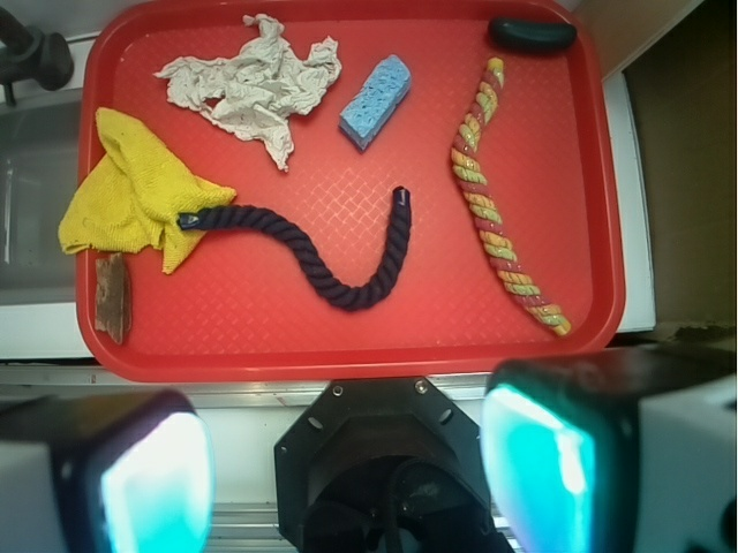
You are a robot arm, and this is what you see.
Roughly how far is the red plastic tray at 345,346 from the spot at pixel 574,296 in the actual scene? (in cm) 17.9
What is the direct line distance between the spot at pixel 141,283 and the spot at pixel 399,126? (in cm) 23.4
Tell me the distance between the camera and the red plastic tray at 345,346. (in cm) 28.4
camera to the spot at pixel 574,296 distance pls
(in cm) 28.4
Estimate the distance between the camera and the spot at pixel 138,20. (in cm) 28.3
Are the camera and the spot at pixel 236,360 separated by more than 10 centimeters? yes
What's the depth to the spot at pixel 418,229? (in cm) 28.9
